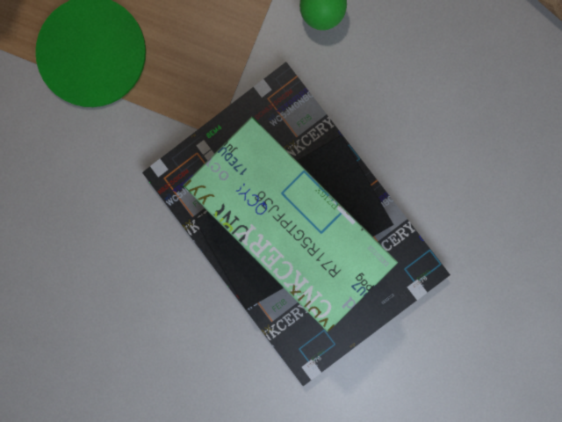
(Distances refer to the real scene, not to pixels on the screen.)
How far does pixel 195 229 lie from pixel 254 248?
0.413 feet

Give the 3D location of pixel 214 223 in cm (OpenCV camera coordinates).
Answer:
(-5.3, 1.0, 44.7)

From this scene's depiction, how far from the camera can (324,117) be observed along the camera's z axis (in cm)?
47.5

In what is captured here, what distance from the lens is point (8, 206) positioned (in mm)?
500

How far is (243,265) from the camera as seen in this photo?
0.446 metres

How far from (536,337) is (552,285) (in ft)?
0.153

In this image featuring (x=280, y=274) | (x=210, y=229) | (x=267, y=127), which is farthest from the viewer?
(x=267, y=127)

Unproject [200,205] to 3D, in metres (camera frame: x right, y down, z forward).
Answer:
(-0.068, -0.005, 0.478)

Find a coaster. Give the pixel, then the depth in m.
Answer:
[90, 52], 0.495 m

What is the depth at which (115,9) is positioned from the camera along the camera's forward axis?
494 mm

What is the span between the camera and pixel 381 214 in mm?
443

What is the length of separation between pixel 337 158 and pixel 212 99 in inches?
5.08

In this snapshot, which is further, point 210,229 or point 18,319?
point 18,319

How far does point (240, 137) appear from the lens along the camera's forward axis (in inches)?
14.44

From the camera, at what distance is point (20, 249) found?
49.9 cm

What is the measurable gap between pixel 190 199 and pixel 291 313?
0.424ft

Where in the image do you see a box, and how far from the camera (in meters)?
(290, 224), 0.365 meters

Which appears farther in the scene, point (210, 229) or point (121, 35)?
point (121, 35)

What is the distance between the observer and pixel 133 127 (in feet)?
1.632
